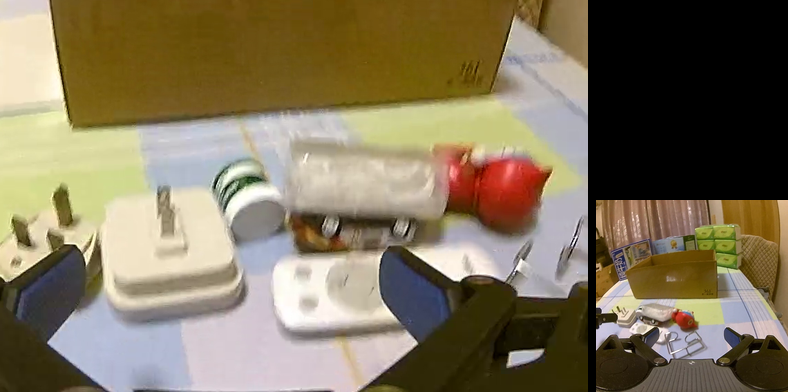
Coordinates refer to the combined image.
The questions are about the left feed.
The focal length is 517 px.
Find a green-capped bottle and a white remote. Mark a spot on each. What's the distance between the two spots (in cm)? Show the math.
Green-capped bottle: at (247, 193), depth ~ 25.6 cm
White remote: at (332, 296), depth ~ 21.6 cm
Gap in the image plane ~ 5.6 cm
Depth gap = 25.6 - 21.6 = 4.0 cm
Distance = sqrt(gap in the image plane**2 + depth gap**2) = sqrt(5.6**2 + 4.0**2) = 6.9 cm
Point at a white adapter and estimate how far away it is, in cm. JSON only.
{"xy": [170, 252], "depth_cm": 22.1}
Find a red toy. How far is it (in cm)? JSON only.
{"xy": [498, 186], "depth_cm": 25.5}
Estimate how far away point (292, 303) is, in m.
0.218
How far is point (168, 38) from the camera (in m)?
0.313
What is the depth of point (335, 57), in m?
0.343
